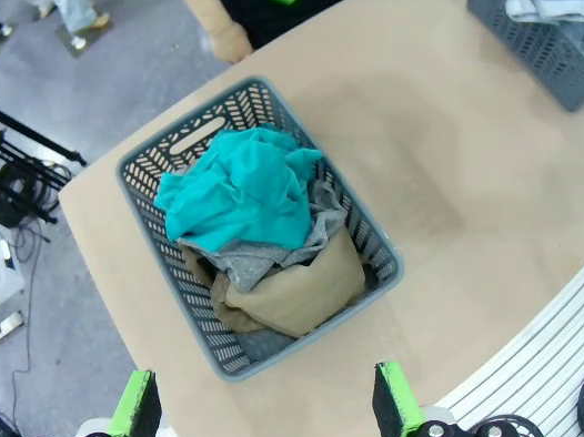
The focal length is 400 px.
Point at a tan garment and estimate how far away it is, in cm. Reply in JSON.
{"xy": [295, 298], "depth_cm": 41.9}
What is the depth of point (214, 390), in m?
0.510
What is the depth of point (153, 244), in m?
0.446
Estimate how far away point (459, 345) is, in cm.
46.0
